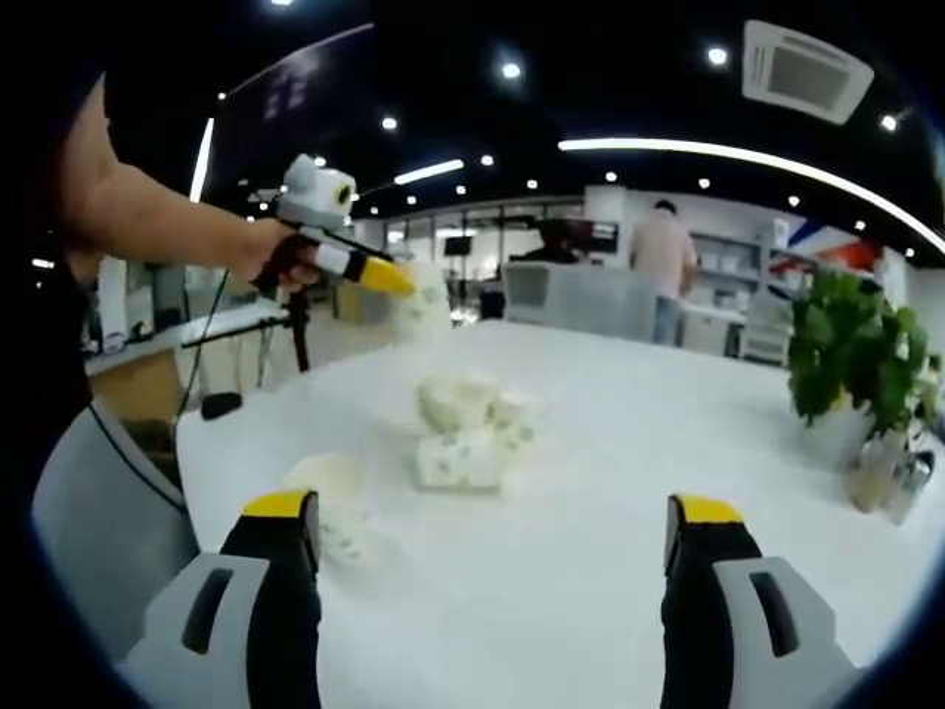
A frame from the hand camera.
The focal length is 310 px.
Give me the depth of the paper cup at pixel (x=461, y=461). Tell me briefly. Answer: The paper cup at pixel (x=461, y=461) sits 0.300 m from the camera.
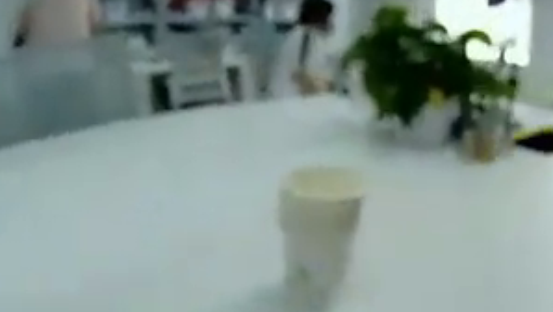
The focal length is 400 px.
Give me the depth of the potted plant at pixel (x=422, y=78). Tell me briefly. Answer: The potted plant at pixel (x=422, y=78) sits 0.708 m from the camera.
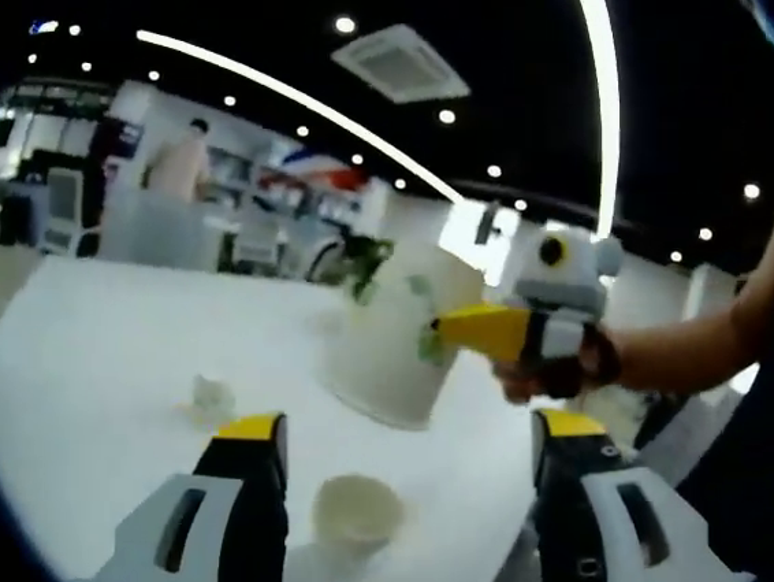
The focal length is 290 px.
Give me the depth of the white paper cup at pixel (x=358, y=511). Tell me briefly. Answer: The white paper cup at pixel (x=358, y=511) sits 0.180 m from the camera.
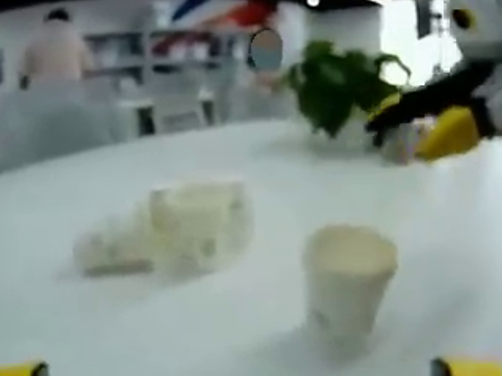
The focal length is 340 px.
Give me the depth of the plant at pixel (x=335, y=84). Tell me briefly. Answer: The plant at pixel (x=335, y=84) sits 0.698 m from the camera.
